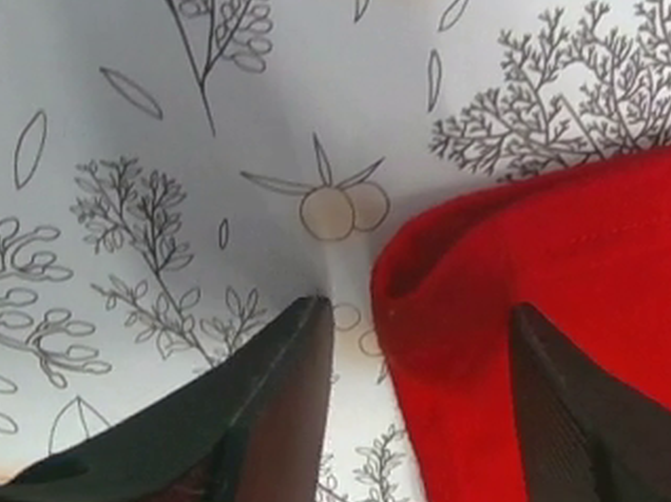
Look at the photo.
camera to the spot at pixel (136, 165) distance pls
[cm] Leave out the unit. 13.3
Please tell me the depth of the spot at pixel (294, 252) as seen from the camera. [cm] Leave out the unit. 14.4
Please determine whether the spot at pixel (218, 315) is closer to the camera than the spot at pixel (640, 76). no
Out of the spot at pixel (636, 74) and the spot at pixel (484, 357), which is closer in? spot at pixel (636, 74)
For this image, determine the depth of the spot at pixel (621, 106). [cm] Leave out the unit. 13.3
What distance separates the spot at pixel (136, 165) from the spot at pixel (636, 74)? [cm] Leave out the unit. 8.1
